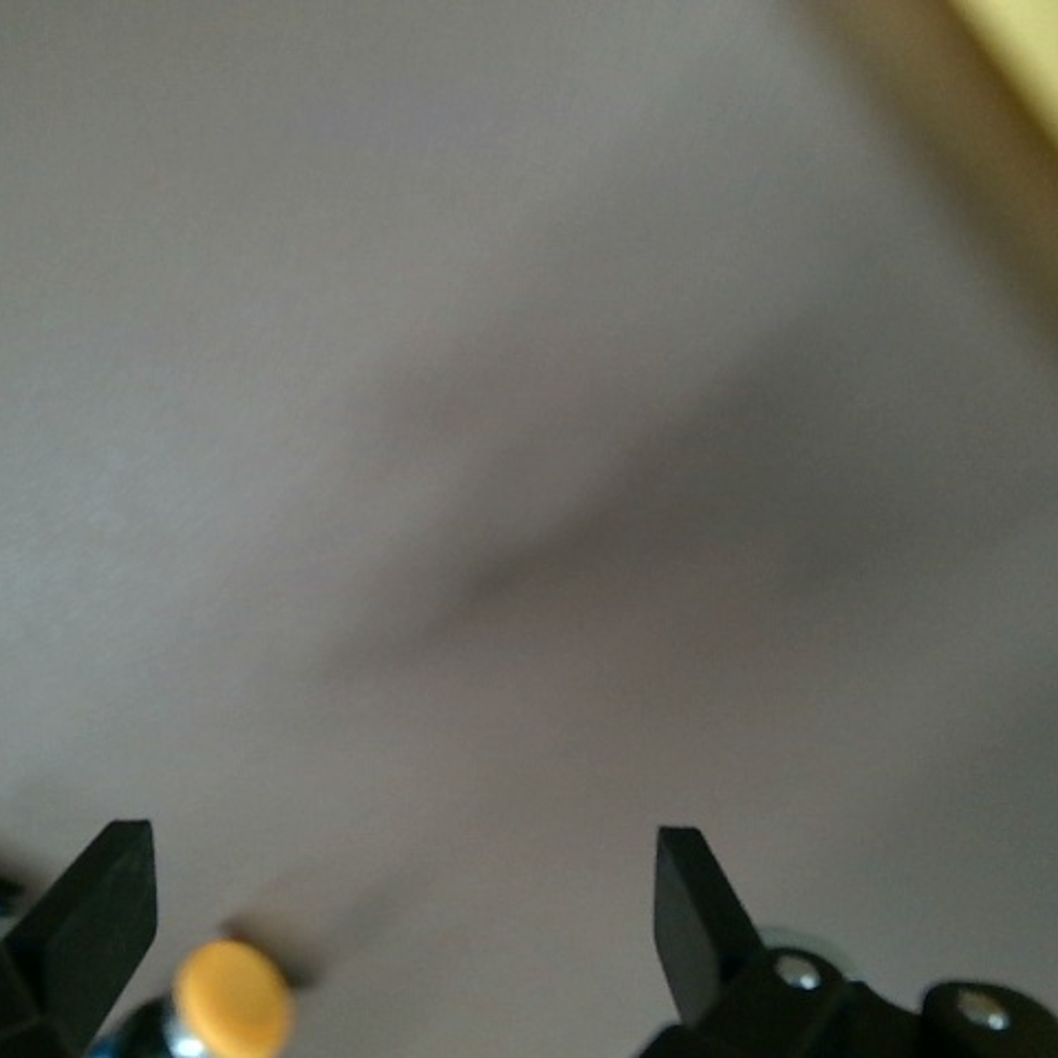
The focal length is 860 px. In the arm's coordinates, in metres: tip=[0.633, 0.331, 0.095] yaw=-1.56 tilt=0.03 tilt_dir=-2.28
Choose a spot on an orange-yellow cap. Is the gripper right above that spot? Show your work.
Orange-yellow cap: pixel (234, 997)
Going straight down, the gripper lands at: (424, 681)
Gap right in the picture ≈ -0.058 m
Gap up in the picture ≈ -0.092 m
Picture right, in the arm's axes = (cos(yaw), sin(yaw)) = (cos(-1.56), sin(-1.56)) = (0.011, -1.000)
Picture up, in the arm's axes = (-sin(yaw), cos(yaw)) = (1.000, 0.011)
Move = gap right × picture right + gap up × picture up = -0.058 × (0.011, -1.000) + (-0.092) × (1.000, 0.011) = (-0.093, 0.057) m
Target = tip + move = (0.633, 0.331) + (-0.093, 0.057) = (0.540, 0.388) m
Length of the move = √((-0.093)² + 0.057²) = 0.109 m
Lined up (within 0.02 m)? 0.109 ≥ 0.02, so no
